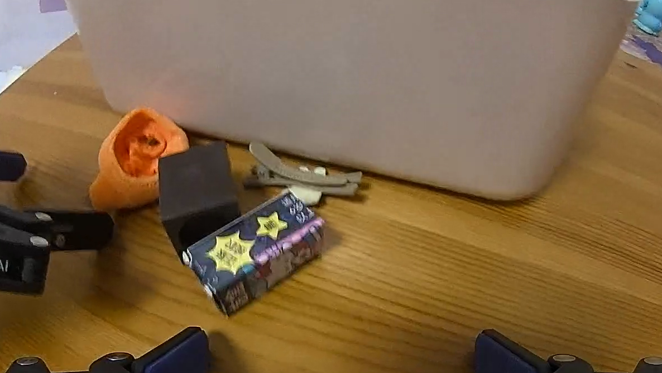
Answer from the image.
Q1. To find the blue toy in a copy of this photo flipped top-to-bottom, should you look on the left or right?
A1. Right

Q2. Sharing only one half of the picture, left or right, which half would mostly show the blue toy?
A2. Right

